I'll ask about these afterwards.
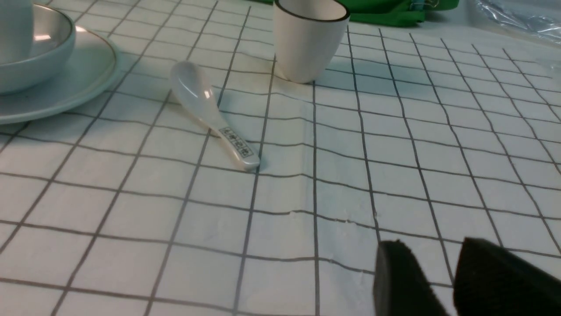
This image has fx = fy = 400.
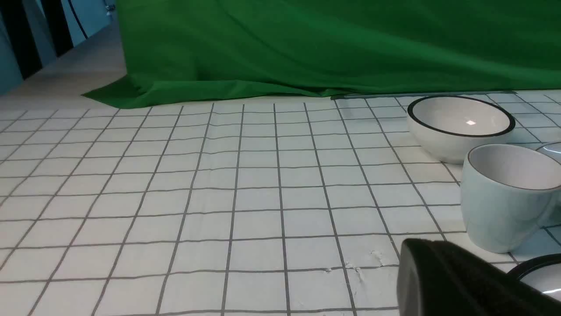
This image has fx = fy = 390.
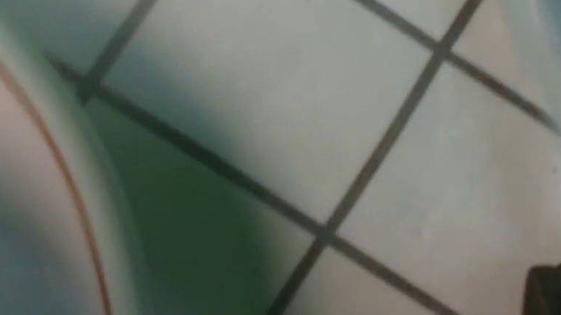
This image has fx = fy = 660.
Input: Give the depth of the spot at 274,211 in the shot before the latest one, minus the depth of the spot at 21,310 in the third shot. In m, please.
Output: 0.288 meters
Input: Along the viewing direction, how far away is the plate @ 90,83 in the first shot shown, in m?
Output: ~0.359 meters
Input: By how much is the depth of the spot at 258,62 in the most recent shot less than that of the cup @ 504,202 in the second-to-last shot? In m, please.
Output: 0.182 meters
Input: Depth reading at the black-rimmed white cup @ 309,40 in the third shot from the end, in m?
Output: ~0.391 meters
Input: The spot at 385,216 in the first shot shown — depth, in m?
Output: ~0.310 meters
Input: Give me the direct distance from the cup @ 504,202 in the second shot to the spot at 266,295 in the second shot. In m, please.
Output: ~0.192 meters
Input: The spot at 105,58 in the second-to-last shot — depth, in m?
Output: ~0.848 meters
